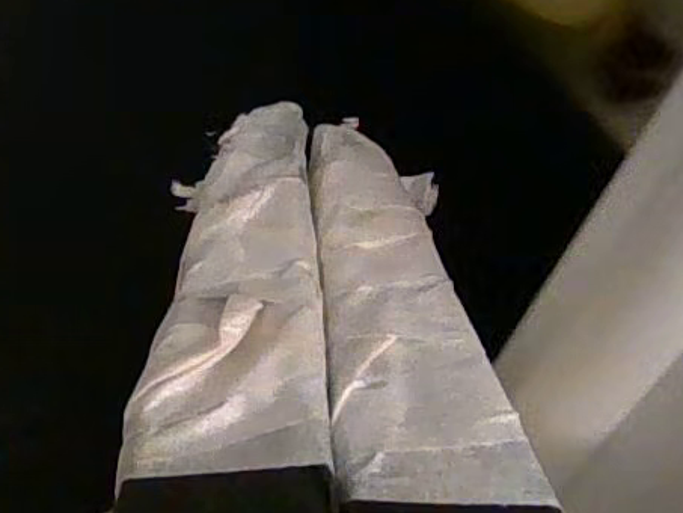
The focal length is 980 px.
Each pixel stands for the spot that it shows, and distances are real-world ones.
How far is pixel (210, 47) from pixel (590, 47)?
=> approx 31.9 centimetres
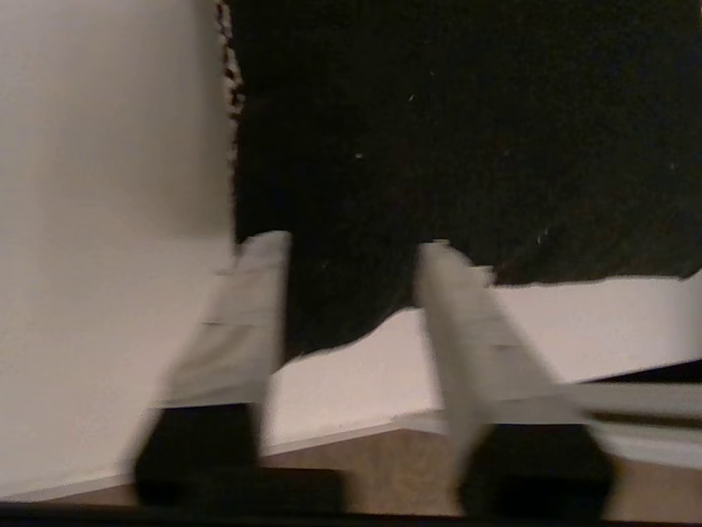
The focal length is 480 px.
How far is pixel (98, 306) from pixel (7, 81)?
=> approx 9.7 centimetres
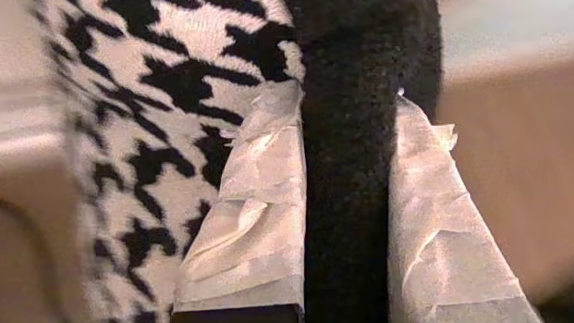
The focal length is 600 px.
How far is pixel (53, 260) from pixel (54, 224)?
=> approx 5.2 centimetres
